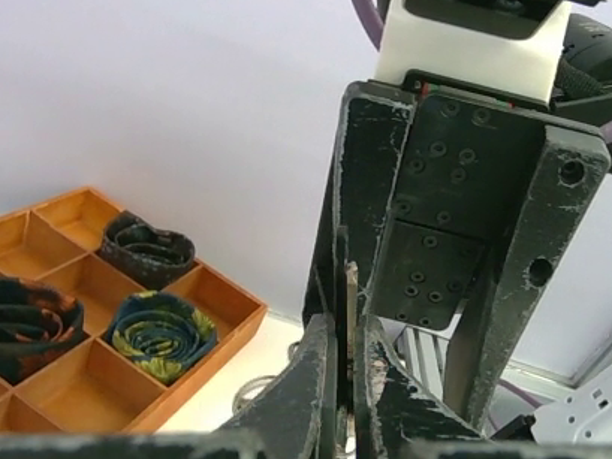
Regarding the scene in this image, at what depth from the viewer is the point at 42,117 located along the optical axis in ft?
2.195

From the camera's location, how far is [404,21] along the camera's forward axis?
18.5 cm

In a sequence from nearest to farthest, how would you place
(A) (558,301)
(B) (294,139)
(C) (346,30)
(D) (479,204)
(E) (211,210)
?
(D) (479,204) < (C) (346,30) < (B) (294,139) < (E) (211,210) < (A) (558,301)

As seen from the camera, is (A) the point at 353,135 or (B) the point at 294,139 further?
(B) the point at 294,139

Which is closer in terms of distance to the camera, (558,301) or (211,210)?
(211,210)

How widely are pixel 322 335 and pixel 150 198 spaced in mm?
624

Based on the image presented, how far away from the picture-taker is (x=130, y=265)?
0.602 m

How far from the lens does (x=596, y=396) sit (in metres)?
0.452

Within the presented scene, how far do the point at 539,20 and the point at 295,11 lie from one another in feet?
1.532

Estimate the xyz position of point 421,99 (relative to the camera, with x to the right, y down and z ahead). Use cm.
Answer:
(3.7, -4.1, 18.4)

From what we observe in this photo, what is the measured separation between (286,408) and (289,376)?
0.015 meters

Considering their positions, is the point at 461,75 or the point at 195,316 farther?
the point at 195,316

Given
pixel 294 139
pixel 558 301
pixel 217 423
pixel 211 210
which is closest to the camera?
pixel 217 423

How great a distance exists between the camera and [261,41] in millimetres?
614

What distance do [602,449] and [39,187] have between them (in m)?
0.761

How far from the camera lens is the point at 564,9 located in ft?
0.574

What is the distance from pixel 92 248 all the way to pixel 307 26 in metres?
0.317

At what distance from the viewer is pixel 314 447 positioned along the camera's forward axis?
6.8 cm

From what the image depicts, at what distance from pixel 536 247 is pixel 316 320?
0.084 meters

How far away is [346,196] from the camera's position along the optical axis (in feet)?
0.607

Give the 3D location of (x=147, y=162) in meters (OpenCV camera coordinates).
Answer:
(-0.181, -0.077, 0.691)

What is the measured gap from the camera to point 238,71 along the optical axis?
631mm

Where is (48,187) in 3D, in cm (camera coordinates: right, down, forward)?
(-30.1, -4.9, 71.4)
